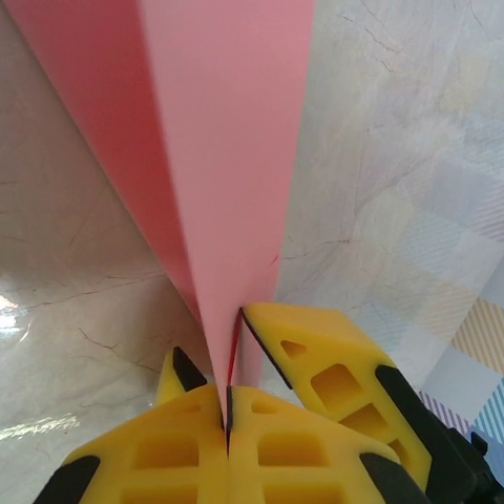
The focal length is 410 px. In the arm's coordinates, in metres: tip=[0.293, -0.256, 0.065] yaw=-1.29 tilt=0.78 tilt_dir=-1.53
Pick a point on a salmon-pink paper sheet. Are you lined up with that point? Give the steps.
Salmon-pink paper sheet: pixel (182, 91)
Where the gripper would land if it went straight down: (114, 305)
Error right in the picture ≈ 0.026 m
Error up in the picture ≈ 0.056 m
Picture right, in the arm's axes = (cos(yaw), sin(yaw)) = (cos(-1.29), sin(-1.29)) = (0.277, -0.961)
Picture up, in the arm's axes = (-sin(yaw), cos(yaw)) = (0.961, 0.277)
Move = error right * picture right + error up * picture up = 0.026 * (0.277, -0.961) + 0.056 * (0.961, 0.277) = (0.061, -0.009) m
Goal = tip + move = (0.293, -0.256) + (0.061, -0.009) = (0.354, -0.265) m
Length of the move = sqrt(0.061^2 + (-0.009)^2) = 0.062 m
Lined up (within 0.02 m)? 0.062 >= 0.02, so no
